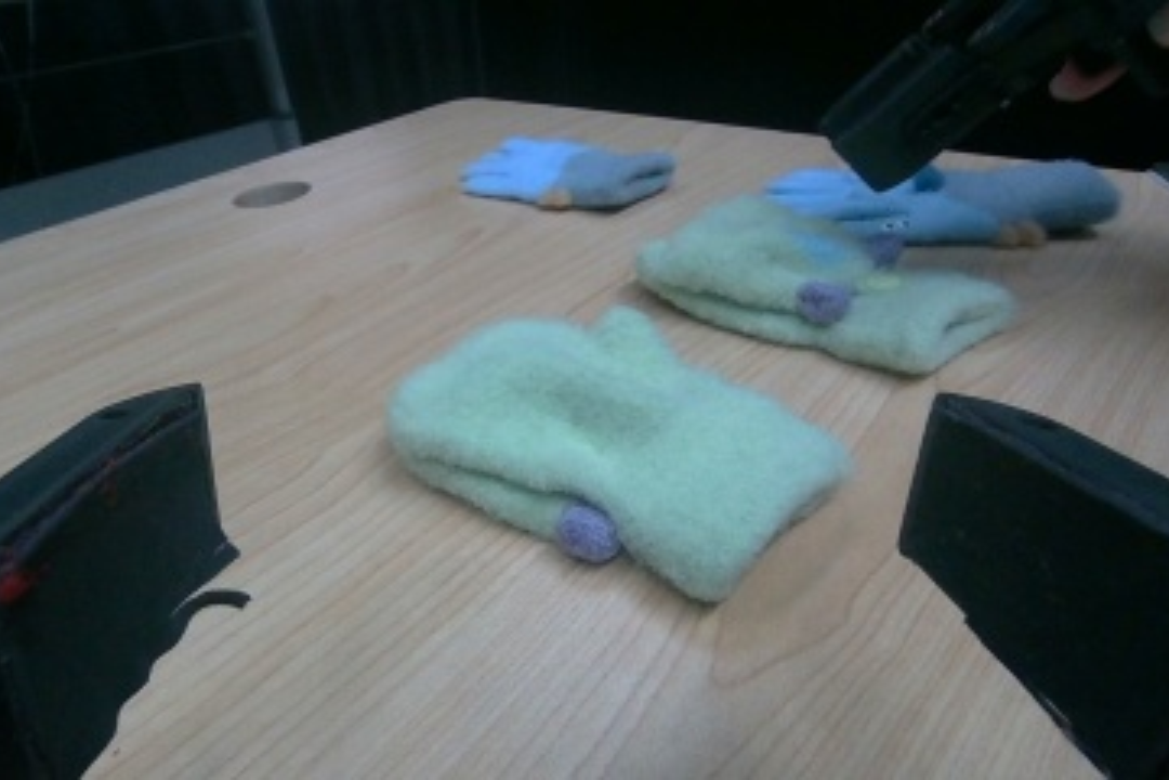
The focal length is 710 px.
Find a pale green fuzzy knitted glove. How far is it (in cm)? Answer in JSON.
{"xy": [556, 424], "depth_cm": 18.3}
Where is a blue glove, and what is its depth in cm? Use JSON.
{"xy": [553, 173], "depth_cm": 39.1}
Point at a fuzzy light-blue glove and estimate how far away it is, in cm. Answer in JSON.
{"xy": [1001, 206], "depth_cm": 29.1}
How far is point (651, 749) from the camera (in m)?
0.131
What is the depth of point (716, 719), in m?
0.135
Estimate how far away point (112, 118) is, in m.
1.424
